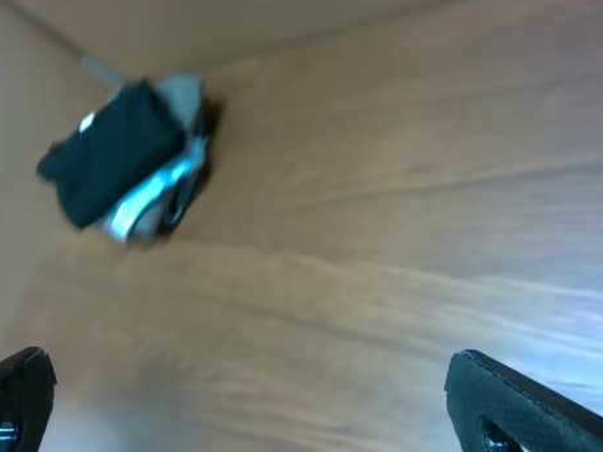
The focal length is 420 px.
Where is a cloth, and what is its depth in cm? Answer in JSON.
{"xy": [128, 139], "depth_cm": 64.4}
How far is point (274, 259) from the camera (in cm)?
54.3
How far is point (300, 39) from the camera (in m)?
0.712
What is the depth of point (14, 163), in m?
0.934
